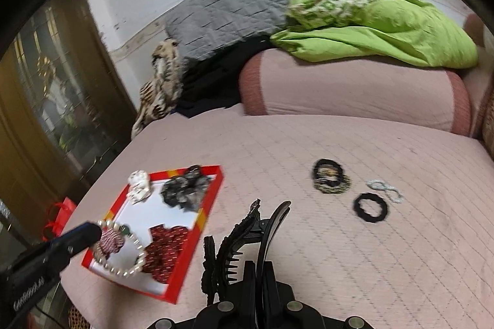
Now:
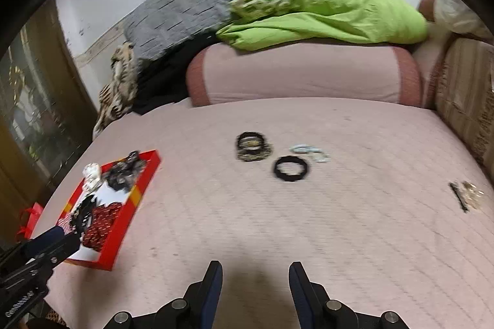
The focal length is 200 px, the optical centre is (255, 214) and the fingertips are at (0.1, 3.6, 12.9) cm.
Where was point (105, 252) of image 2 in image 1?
[171, 285]
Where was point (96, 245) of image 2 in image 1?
[160, 276]
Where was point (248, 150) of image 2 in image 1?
[328, 181]
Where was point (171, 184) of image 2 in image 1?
[242, 210]
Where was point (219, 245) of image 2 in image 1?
[308, 290]
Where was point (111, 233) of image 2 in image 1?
[177, 264]
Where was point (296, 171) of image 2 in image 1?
[376, 211]
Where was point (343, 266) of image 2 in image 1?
[416, 313]
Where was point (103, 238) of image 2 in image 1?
[168, 270]
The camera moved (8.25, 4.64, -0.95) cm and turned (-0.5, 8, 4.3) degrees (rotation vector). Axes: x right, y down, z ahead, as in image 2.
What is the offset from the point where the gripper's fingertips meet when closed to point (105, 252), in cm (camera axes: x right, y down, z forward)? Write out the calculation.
Same point in image 1: (171, 285)
Lens distortion: significant, but it mostly cancels in the depth
Corrected for the turn = (171, 285) rotated by (0.5, -8, -4.3) degrees = (142, 296)
Shift in y = 296 - 252 = 44 px
Pixels from centre = 296 - 214 = 82 px
Depth = (focal length × move down - pixels from centre × move ahead) / shift = (200 × 4.64 - 82 × (-0.95)) / 44 = (928 - (-77.9)) / 44 = 1005.9 / 44 = 22.9 cm
Right of the camera ≈ -22.0 cm
Down from the camera ≈ 5.7 cm
From the fingertips = (right, down, depth) - fingertips = (-22.0, 5.7, 22.9) - (0.1, 3.6, 12.9) = (-22.1, 2.1, 10.0) cm
Would closing now pinch that exact spot? no
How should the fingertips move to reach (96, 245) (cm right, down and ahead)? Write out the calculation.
Same point in image 1: (160, 276)
Lens distortion: significant, but it mostly cancels in the depth
Corrected for the turn = (160, 276) rotated by (0.5, -8, -4.3) degrees = (129, 288)
Shift in y = 288 - 245 = 43 px
Pixels from centre = 288 - 214 = 74 px
Depth = (focal length × move down - pixels from centre × move ahead) / shift = (200 × 4.64 - 74 × (-0.95)) / 43 = (928 - (-70.3)) / 43 = 998.3 / 43 = 23.2 cm
Right of the camera ≈ -24.3 cm
Down from the camera ≈ 4.7 cm
From the fingertips = (right, down, depth) - fingertips = (-24.3, 4.7, 23.2) - (0.1, 3.6, 12.9) = (-24.4, 1.1, 10.3) cm
Would closing now pinch that exact spot? no
